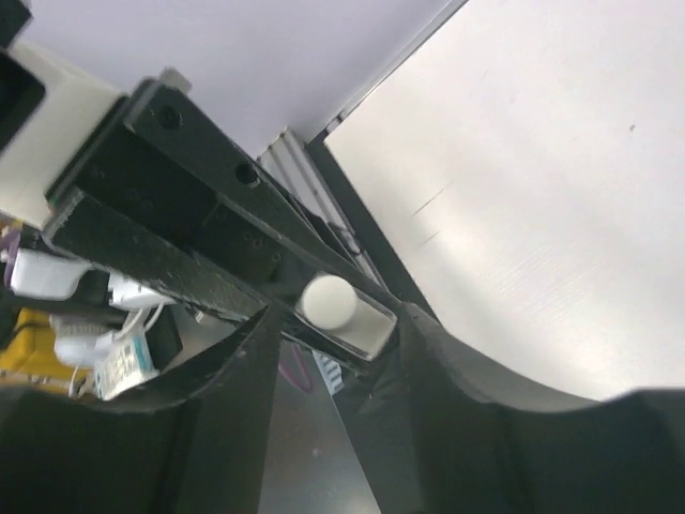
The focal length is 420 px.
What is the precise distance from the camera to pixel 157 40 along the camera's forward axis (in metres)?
0.522

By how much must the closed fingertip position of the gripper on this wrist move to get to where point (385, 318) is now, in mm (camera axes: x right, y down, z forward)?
(17, 3, 5)

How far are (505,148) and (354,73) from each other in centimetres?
29.2

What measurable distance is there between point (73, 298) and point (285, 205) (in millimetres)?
422

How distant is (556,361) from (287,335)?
12.97 inches

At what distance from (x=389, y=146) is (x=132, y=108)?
0.463 meters

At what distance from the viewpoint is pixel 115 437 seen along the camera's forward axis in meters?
0.047

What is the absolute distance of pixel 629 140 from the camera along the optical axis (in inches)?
16.16

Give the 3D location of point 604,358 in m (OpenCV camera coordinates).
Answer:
(0.236, 0.087, 0.375)

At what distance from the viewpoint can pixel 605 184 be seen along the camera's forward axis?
412mm

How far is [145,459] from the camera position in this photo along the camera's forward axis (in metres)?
0.054

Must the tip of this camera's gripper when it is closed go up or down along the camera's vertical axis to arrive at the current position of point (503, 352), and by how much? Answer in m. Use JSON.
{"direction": "down", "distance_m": 0.075}

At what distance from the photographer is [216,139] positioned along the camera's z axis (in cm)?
15.4

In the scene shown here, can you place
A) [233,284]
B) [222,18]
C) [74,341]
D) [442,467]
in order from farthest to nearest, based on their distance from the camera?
[74,341] → [222,18] → [233,284] → [442,467]

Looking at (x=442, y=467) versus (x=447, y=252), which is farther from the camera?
(x=447, y=252)

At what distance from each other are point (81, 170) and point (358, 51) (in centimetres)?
57.2

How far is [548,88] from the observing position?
47.1cm

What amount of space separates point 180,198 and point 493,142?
16.47 inches

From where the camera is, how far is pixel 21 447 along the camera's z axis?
0.035m

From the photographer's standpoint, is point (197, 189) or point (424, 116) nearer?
point (197, 189)

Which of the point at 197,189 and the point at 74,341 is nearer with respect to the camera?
the point at 197,189

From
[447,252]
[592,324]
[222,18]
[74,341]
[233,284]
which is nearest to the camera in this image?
[233,284]

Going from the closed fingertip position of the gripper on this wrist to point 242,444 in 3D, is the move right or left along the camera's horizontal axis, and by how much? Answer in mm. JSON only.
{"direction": "left", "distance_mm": 21}

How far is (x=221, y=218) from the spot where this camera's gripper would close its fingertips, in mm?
73

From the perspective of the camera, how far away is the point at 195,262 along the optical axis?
15.7 cm

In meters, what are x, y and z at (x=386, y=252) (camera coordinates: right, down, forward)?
(0.055, -0.013, 0.534)

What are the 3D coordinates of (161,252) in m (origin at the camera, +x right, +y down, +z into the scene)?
(-0.067, -0.004, 0.153)
